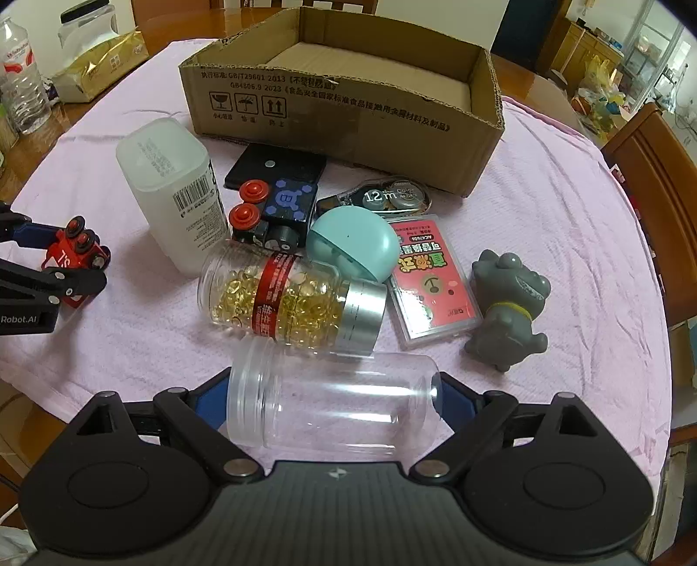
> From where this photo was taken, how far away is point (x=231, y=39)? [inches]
8.7 inches
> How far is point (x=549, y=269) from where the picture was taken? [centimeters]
22.5 centimeters
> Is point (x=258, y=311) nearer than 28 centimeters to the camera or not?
yes
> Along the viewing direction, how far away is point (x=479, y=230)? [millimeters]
233 millimeters
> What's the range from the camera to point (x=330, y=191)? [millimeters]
232 millimeters
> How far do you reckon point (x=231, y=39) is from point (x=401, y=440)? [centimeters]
34.1 centimeters
